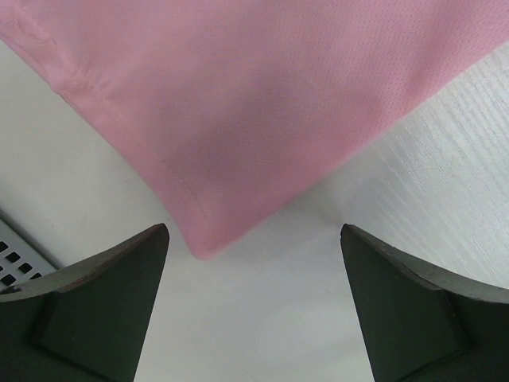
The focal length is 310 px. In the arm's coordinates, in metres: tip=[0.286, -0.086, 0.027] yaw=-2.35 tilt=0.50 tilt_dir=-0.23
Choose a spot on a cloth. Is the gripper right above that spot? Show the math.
Cloth: at (234, 101)
Spot straight below the gripper: (261, 215)
Error right in the picture ≈ -0.012 m
Error up in the picture ≈ 0.057 m
Picture right, in the arm's axes = (cos(yaw), sin(yaw)) = (cos(-2.35), sin(-2.35)) = (-0.703, -0.711)
Picture up, in the arm's axes = (-sin(yaw), cos(yaw)) = (0.711, -0.703)
Move = error right × picture right + error up × picture up = -0.012 × (-0.703, -0.711) + 0.057 × (0.711, -0.703) = (0.049, -0.032) m
Goal = tip + move = (0.286, -0.086) + (0.049, -0.032) = (0.335, -0.118) m
Distance to move = √(0.049² + (-0.032)²) = 0.059 m
Lined up (within 0.02 m)? 0.059 ≥ 0.02, so no
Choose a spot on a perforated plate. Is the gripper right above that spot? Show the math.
Perforated plate: at (21, 264)
Spot straight below the gripper: (261, 215)
Error right in the picture ≈ -0.163 m
Error up in the picture ≈ -0.053 m
Picture right, in the arm's axes = (cos(yaw), sin(yaw)) = (cos(-2.35), sin(-2.35)) = (-0.703, -0.711)
Picture up, in the arm's axes = (-sin(yaw), cos(yaw)) = (0.711, -0.703)
Move = error right × picture right + error up × picture up = -0.163 × (-0.703, -0.711) + (-0.053) × (0.711, -0.703) = (0.077, 0.153) m
Goal = tip + move = (0.286, -0.086) + (0.077, 0.153) = (0.363, 0.067) m
Distance to move = √(0.077² + 0.153²) = 0.171 m
Lined up (within 0.02 m)? 0.171 ≥ 0.02, so no
